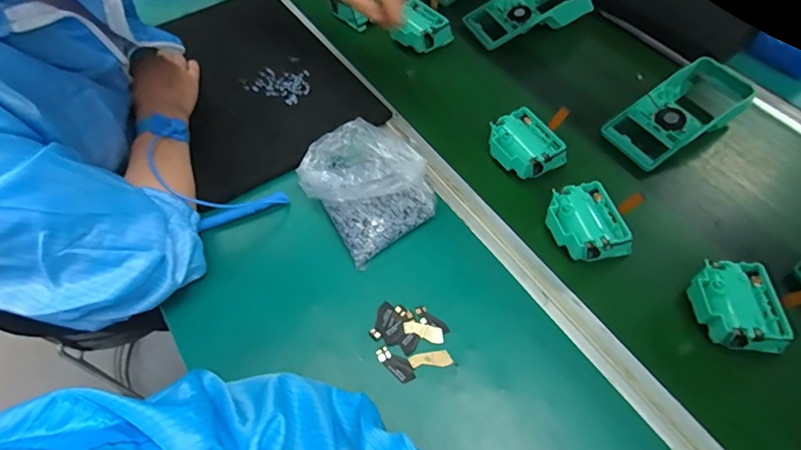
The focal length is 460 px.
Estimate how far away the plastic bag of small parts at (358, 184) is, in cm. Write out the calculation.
Opposite edges: (333, 130), (405, 235)
True size ≈ 13.4 cm
Size in the image = √((405 - 333)² + (235 - 130)²) = 127 px
Distance = focal length · true size / size in the image = 460 · 13.4 / 127 = 48.5 cm
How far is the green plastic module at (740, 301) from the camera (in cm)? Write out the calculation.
Opposite edges: (691, 306), (783, 306)
True size ≈ 8.4 cm
Size in the image = 783 - 691 = 92 px
Distance = focal length · true size / size in the image = 460 · 8.4 / 92 = 42.0 cm
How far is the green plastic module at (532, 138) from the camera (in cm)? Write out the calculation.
Opposite edges: (499, 117), (552, 170)
True size ≈ 8.7 cm
Size in the image = √((552 - 499)² + (170 - 117)²) = 75 px
Distance = focal length · true size / size in the image = 460 · 8.7 / 75 = 53.4 cm
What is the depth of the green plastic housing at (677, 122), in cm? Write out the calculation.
Opposite edges: (625, 155), (737, 73)
True size ≈ 17.1 cm
Size in the image = √((737 - 625)² + (155 - 73)²) = 139 px
Distance = focal length · true size / size in the image = 460 · 17.1 / 139 = 56.6 cm
